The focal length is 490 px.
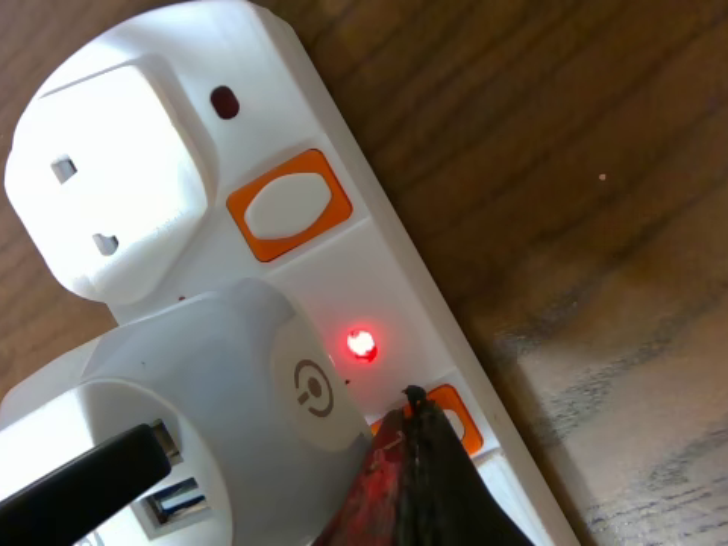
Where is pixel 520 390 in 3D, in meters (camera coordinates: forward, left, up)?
(0.113, -0.037, -0.027)

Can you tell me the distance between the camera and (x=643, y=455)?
0.11m

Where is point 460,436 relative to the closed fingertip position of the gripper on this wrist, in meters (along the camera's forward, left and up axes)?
(0.005, -0.015, 0.001)

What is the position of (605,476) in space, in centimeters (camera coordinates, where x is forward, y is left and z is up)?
(11.1, -5.6, -4.7)

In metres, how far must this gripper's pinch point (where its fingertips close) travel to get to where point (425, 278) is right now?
0.04

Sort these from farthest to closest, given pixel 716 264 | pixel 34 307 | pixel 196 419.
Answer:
pixel 34 307 > pixel 716 264 > pixel 196 419

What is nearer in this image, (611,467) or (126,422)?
(126,422)

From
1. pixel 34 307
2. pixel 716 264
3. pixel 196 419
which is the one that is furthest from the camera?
pixel 34 307

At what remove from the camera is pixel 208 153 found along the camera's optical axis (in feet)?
0.32

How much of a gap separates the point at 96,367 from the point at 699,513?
0.13 meters

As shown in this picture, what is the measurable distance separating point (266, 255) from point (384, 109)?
42mm

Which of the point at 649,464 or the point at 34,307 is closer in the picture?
the point at 649,464

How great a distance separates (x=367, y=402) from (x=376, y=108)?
64 millimetres

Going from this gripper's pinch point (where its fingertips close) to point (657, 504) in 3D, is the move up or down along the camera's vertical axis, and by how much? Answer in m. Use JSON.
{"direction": "down", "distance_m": 0.018}

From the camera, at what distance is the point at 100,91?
0.326ft

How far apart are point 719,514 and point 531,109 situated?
9.8 cm

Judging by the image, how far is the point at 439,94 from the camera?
105 millimetres

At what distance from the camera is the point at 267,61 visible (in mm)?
96

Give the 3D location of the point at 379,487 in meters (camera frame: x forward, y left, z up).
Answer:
(0.071, -0.002, -0.031)

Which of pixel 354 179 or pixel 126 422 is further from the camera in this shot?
pixel 354 179

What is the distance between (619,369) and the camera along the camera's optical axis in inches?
4.12

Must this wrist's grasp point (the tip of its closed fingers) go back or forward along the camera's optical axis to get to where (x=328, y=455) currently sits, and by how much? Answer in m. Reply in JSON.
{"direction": "back", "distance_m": 0.018}

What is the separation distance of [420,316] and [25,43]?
0.14 m

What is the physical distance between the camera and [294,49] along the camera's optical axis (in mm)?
106

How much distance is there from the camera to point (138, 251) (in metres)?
0.11

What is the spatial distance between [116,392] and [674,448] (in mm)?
111

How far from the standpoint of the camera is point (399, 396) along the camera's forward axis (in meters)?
0.10
